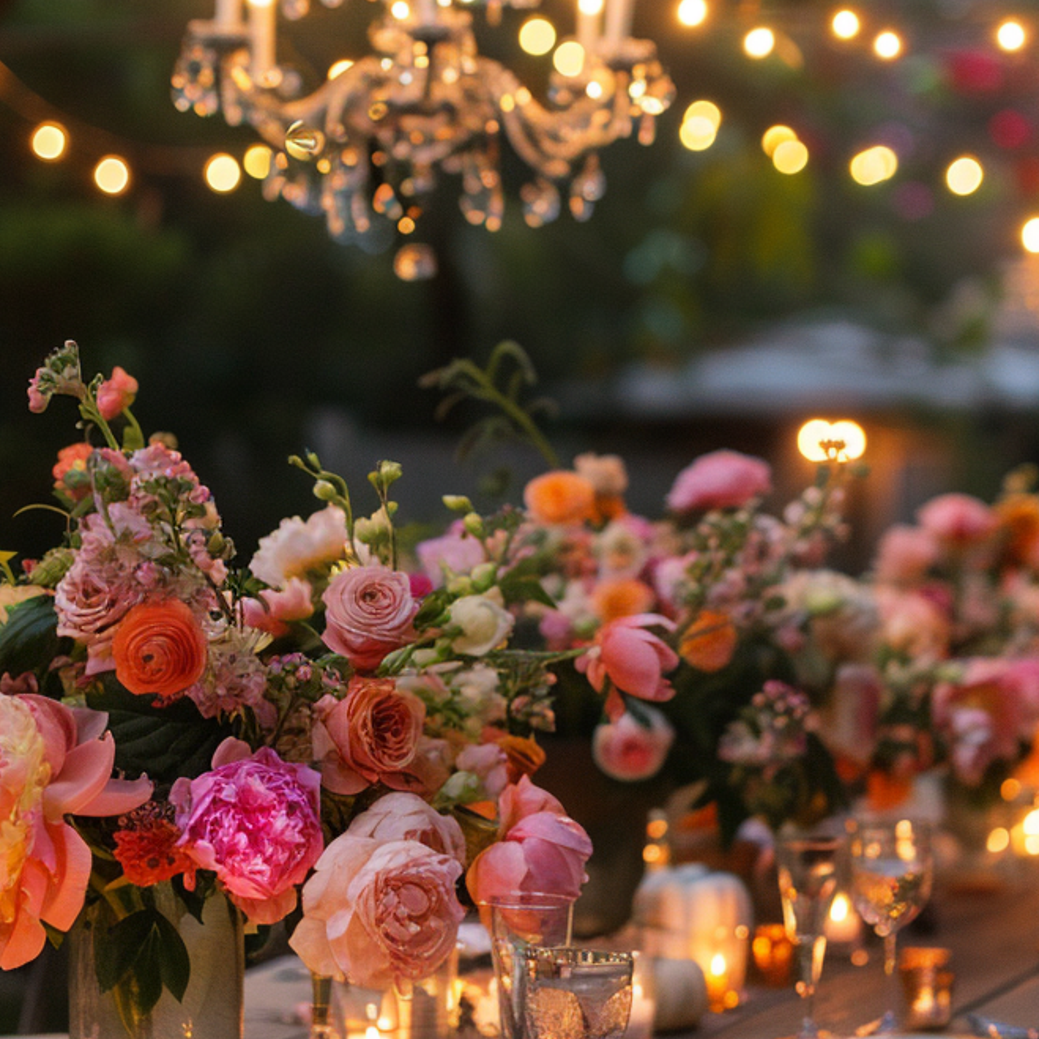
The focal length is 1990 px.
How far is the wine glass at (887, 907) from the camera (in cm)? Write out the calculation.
Edges: (890, 821), (890, 1029)
True size: about 20.4 cm
Size in the image = 1029 - 821 = 208 px
Distance from the camera = focal length * true size / size in the image = 1990 * 20.4 / 208 = 195.2 cm
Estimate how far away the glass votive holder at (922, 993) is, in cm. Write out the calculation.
Edges: (925, 946), (925, 1030)
True size: about 8.7 cm
Size in the image = 1030 - 946 = 84 px
Distance from the camera = focal length * true size / size in the image = 1990 * 8.7 / 84 = 206.1 cm
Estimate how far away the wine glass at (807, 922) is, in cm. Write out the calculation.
Edges: (816, 837), (801, 1035)
True size: about 19.5 cm
Size in the image = sqrt((816 - 801)^2 + (1035 - 837)^2) = 199 px
Distance from the camera = focal length * true size / size in the image = 1990 * 19.5 / 199 = 195.0 cm
